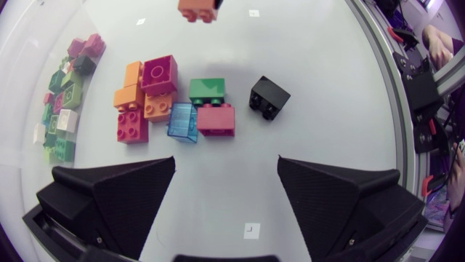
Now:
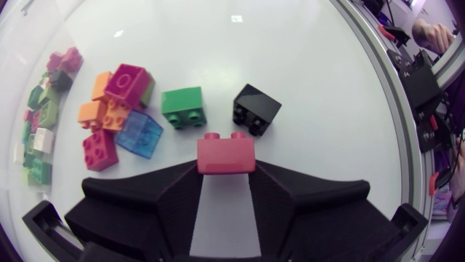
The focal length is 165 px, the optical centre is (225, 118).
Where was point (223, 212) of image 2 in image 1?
[237, 183]
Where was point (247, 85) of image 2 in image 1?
[262, 77]
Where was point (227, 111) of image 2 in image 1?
[244, 97]
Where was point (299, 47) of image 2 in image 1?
[310, 44]
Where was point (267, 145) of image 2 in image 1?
[277, 129]
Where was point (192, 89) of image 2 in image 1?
[216, 80]
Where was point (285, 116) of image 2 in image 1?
[294, 104]
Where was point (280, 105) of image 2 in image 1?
[289, 95]
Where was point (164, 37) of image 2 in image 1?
[187, 27]
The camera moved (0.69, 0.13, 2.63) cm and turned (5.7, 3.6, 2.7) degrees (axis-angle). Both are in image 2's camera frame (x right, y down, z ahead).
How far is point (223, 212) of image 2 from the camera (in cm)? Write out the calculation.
Match in image 1: (237, 183)
Lens distortion: too large to triangulate
Depth by eye ≈ 11.6 cm
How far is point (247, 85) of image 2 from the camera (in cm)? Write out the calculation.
Match in image 1: (262, 77)
Lens distortion: small
Corrected for the turn = (262, 77) rotated by (-5.7, -3.6, -2.7) degrees = (249, 93)
Shift in y = 93 - 85 = 8 px, too small to triangulate
Depth by eye ≈ 12.3 cm
